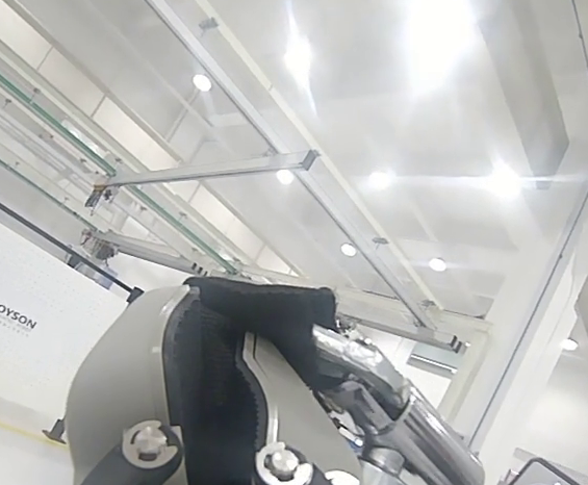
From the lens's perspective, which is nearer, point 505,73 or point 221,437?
point 221,437

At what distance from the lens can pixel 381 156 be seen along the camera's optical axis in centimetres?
552.5

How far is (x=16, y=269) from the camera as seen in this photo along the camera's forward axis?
274.5 cm

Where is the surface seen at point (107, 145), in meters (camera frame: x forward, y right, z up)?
(7.038, -2.598, 1.374)

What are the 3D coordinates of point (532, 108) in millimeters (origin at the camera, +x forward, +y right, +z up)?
(4685, 1986, 1097)

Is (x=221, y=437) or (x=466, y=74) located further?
(x=466, y=74)

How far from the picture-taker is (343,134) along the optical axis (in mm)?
5472

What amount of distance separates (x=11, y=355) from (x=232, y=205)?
4.29 meters

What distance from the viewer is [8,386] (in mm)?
2794

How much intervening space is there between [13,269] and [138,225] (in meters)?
4.35

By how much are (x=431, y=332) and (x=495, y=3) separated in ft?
11.85

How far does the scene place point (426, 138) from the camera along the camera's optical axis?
5.17m

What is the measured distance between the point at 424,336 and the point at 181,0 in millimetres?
4563

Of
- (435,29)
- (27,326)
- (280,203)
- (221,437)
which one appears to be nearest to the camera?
(221,437)

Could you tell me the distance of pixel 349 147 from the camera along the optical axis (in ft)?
18.30

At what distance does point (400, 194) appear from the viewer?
5828 mm

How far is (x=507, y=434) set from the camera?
4.83m

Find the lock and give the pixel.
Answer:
(408, 412)
